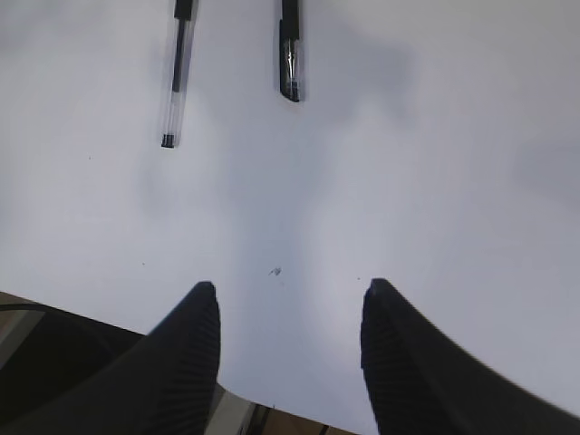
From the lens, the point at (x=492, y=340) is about 0.302m away.
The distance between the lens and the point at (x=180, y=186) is 0.304m.
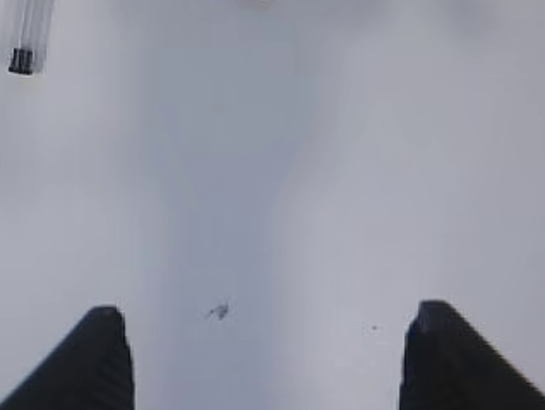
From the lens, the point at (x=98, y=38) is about 0.297m away.
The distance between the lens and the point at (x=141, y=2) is 0.294m.
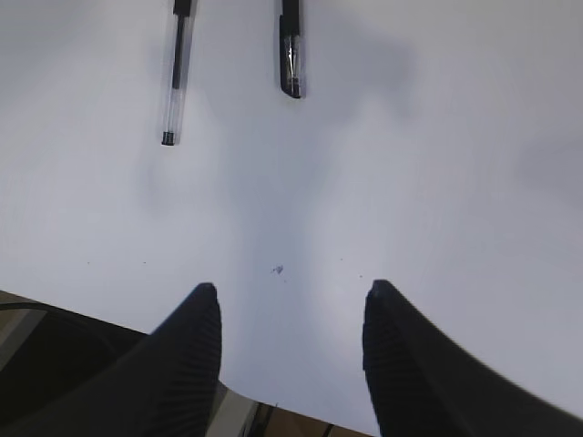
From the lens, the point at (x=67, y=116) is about 0.302m away.
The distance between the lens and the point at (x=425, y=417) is 0.071m.
